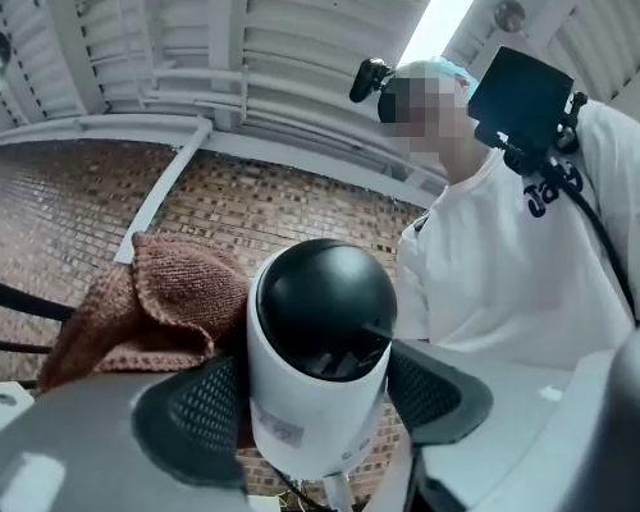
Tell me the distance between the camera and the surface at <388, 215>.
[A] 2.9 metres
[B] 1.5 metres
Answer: B
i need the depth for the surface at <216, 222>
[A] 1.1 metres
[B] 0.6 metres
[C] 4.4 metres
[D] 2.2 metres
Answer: A
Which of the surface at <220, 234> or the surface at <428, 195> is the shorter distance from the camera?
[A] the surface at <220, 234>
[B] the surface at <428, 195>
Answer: A
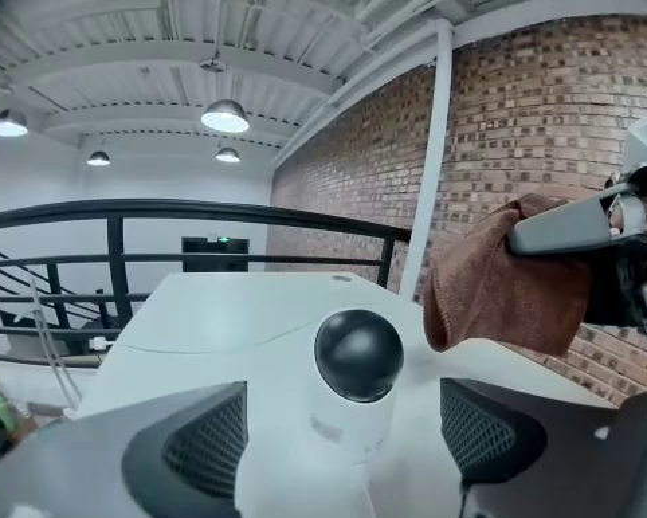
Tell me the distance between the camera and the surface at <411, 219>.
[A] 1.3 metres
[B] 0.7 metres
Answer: A
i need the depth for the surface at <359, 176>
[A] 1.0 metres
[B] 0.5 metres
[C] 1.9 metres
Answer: C
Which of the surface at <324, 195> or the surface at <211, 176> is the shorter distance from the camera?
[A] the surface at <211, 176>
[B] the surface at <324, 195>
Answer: B
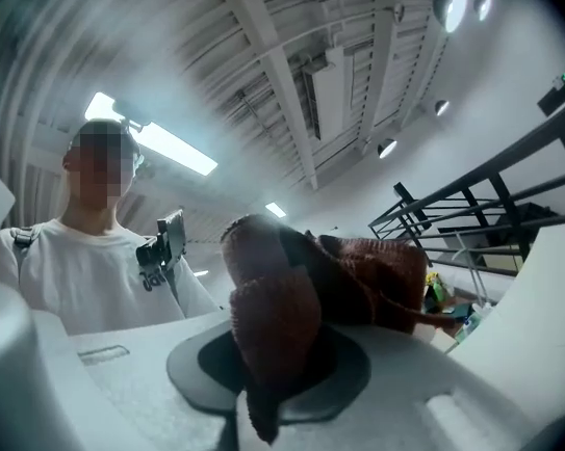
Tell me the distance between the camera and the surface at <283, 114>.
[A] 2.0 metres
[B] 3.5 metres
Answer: A
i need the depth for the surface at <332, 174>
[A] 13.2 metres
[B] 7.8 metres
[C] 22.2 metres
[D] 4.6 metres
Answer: D
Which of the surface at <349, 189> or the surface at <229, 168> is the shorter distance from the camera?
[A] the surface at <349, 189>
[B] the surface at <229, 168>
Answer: B
